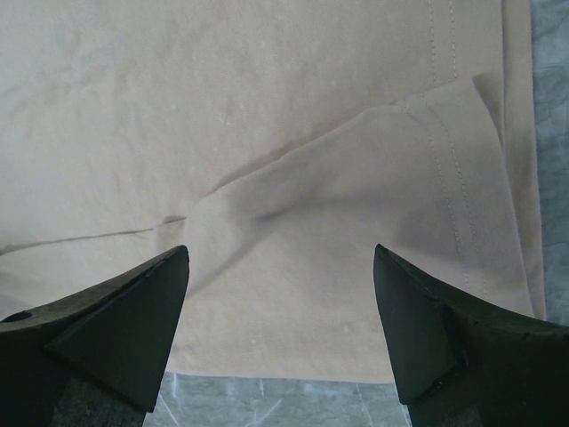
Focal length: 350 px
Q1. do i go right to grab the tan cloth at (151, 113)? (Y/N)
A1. N

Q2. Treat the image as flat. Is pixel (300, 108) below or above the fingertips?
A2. above

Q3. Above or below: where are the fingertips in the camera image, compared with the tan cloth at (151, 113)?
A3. below

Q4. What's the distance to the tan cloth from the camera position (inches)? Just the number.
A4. 7.5

